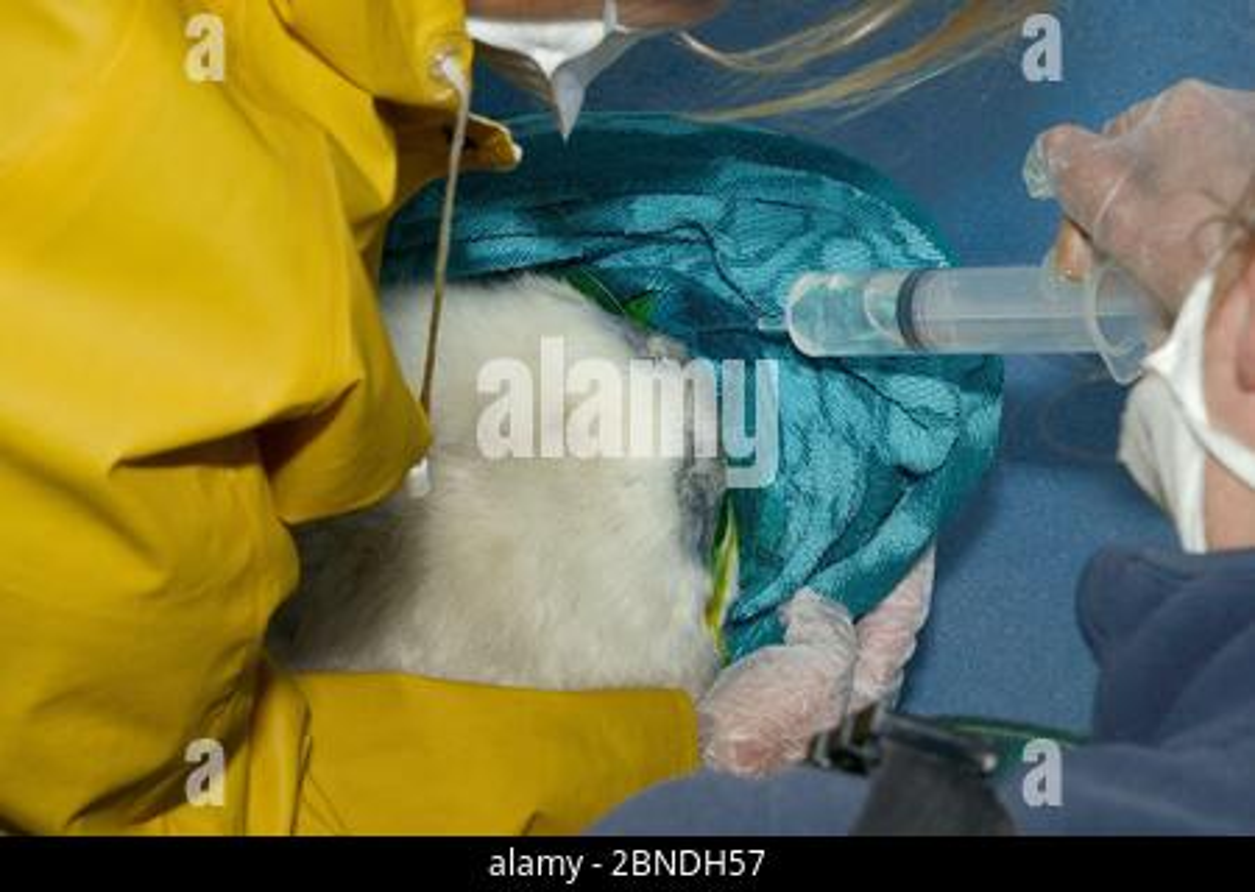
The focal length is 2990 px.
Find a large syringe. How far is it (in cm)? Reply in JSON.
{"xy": [974, 313], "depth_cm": 136.4}
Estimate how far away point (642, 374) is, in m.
1.38
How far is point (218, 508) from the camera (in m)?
1.14
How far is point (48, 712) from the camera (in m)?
1.14
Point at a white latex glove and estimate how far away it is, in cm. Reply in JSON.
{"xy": [812, 675], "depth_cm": 141.0}
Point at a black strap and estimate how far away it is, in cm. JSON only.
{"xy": [930, 798], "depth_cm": 96.3}
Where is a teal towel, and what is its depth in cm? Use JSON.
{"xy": [715, 305], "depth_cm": 143.9}
